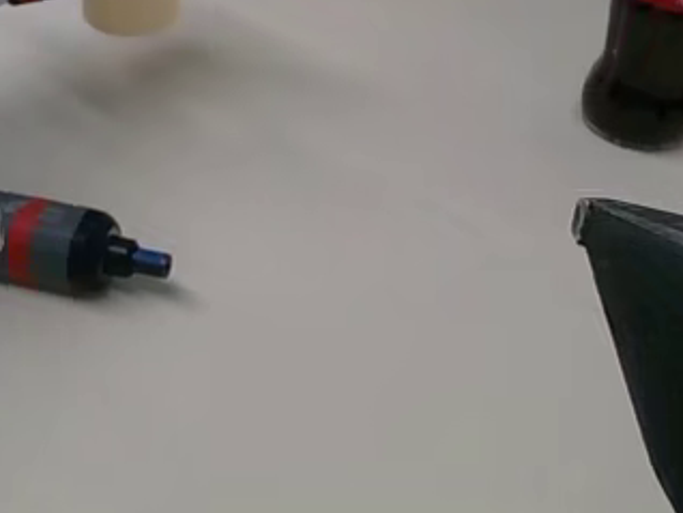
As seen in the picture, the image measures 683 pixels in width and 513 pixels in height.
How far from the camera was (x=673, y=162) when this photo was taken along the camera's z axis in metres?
0.426

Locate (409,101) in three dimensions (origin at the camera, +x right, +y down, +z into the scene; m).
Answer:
(0.034, -0.080, 0.440)

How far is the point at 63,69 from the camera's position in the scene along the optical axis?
0.431m

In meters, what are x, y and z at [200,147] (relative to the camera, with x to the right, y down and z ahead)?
(-0.066, -0.051, 0.393)

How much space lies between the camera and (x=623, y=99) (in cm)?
41.5

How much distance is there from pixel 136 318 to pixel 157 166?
9.3 centimetres

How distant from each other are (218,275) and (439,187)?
11.6cm

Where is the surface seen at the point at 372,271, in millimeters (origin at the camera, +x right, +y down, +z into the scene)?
(11, 5, 345)

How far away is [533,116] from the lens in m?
0.442

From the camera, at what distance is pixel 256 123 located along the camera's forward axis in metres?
0.413

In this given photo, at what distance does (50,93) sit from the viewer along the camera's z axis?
414 millimetres

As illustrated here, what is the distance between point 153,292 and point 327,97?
162 mm

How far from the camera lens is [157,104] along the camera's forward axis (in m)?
0.416

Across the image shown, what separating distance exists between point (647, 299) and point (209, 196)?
0.288 m

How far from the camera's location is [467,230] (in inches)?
14.67

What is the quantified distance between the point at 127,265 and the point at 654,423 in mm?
240

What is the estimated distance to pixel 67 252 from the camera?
0.971ft
